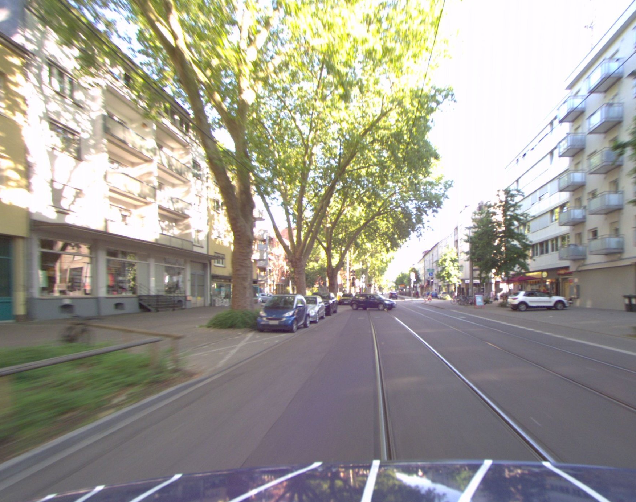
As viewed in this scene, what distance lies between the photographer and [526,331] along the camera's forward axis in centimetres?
1177

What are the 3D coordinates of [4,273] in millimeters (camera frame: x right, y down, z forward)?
(-13807, 1249, 17832)

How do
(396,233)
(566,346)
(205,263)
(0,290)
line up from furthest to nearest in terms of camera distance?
(396,233) → (205,263) → (0,290) → (566,346)

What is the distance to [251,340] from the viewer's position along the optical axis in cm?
1203

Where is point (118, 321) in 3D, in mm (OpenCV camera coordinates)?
(-10094, 3860, 19116)

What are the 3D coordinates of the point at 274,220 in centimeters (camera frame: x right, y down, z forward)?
(-290, -212, 2611)

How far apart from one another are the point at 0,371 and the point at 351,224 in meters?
42.4

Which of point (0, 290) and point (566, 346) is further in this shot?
point (0, 290)

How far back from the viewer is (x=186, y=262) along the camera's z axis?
30.1 metres

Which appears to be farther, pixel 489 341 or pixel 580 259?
pixel 580 259

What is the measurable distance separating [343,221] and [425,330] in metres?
33.1

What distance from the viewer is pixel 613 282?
61.9ft

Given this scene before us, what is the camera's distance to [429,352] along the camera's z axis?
818cm

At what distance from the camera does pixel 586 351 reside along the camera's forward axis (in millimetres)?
7441

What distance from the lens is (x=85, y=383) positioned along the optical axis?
5.77m

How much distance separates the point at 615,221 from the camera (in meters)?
18.9

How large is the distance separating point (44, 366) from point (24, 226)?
14723mm

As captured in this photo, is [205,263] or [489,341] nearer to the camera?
[489,341]

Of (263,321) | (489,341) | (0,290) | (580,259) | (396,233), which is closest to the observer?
(489,341)

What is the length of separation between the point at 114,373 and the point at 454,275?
56.0 m

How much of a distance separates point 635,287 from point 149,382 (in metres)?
24.7

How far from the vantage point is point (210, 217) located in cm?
3500

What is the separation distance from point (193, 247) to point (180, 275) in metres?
3.02
